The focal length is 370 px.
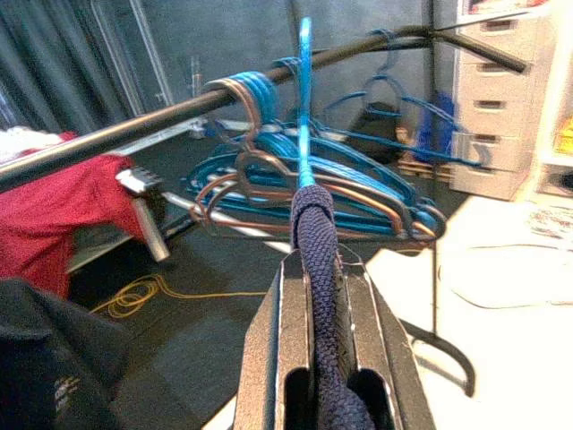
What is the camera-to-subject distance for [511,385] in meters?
0.850

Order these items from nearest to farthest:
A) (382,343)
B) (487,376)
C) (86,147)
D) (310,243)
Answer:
1. (382,343)
2. (310,243)
3. (86,147)
4. (487,376)

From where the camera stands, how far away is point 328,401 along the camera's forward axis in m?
0.068

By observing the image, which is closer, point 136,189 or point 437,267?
point 437,267

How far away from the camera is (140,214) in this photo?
1219 mm

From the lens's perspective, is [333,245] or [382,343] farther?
[333,245]

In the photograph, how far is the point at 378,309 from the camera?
0.255 ft

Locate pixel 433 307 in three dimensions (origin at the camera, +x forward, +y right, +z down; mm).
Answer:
(823, 318, 211)

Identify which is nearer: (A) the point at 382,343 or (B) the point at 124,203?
(A) the point at 382,343

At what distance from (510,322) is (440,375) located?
10.38 inches

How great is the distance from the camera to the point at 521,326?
97.0cm

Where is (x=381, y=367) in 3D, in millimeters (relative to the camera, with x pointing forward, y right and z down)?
(64, 16, 27)

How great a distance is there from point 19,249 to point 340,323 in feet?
4.052

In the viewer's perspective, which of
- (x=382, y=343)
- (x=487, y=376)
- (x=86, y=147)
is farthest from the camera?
(x=487, y=376)

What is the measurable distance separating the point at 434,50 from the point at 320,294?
2.116ft

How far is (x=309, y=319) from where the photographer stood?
7.4 cm

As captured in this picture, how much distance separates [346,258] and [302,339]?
0.031 m

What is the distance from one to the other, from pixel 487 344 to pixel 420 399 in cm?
105.1

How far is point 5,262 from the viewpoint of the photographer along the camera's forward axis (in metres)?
1.024

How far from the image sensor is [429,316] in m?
1.048

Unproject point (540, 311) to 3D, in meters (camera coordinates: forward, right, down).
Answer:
(1.001, 0.679, 0.267)

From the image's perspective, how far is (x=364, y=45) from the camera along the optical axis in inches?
17.92
